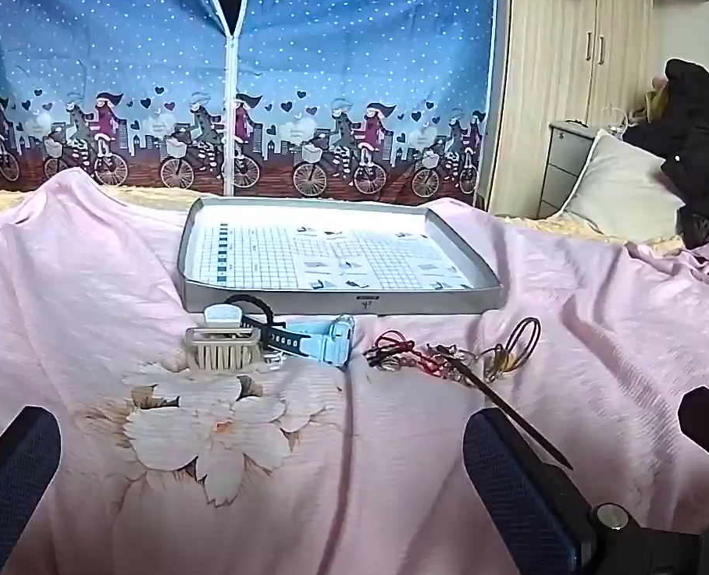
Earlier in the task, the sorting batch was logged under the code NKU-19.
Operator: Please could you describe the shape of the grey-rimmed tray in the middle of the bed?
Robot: It is rectangular with rounded corners.
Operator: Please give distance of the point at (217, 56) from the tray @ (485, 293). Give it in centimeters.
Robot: 98.7 cm
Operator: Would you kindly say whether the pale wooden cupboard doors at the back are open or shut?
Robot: Shut
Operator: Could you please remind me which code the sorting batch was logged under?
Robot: The sorting batch was logged under the code NKU-19.
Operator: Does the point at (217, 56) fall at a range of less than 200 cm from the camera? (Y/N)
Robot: Y
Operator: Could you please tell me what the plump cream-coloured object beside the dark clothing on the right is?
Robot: A pillow
